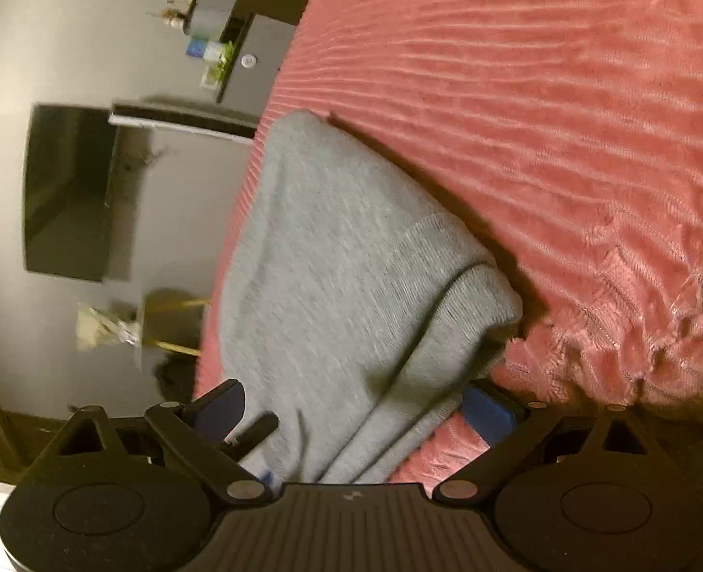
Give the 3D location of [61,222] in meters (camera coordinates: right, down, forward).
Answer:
(-1.598, -0.373, 1.513)

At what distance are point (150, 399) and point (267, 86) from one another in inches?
96.10

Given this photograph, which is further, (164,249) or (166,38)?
(164,249)

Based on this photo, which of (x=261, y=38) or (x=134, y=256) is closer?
(x=261, y=38)

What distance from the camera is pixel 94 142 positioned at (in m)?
1.396

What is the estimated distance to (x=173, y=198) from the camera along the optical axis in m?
1.836

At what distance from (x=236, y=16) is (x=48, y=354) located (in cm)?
247.7

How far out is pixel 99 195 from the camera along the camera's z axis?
1.553 metres

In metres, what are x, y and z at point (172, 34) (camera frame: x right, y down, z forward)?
(-0.848, -1.213, 1.270)

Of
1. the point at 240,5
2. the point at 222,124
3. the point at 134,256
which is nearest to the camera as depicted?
the point at 240,5

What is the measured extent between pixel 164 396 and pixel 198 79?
6.387ft

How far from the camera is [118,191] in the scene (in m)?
1.679

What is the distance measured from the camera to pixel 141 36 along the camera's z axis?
3.980 ft

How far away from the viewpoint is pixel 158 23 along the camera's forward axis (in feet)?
3.967

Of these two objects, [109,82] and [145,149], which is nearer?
[109,82]

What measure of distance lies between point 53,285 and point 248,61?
180.1cm

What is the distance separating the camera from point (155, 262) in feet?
6.536

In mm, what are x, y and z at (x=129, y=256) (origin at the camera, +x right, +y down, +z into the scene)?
(-1340, -193, 1909)

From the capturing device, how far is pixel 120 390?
7.714ft

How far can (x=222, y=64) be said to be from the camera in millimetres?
1272

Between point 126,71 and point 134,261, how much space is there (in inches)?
44.33

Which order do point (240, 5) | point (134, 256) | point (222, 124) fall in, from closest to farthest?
point (240, 5)
point (222, 124)
point (134, 256)

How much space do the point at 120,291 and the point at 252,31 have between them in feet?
5.671
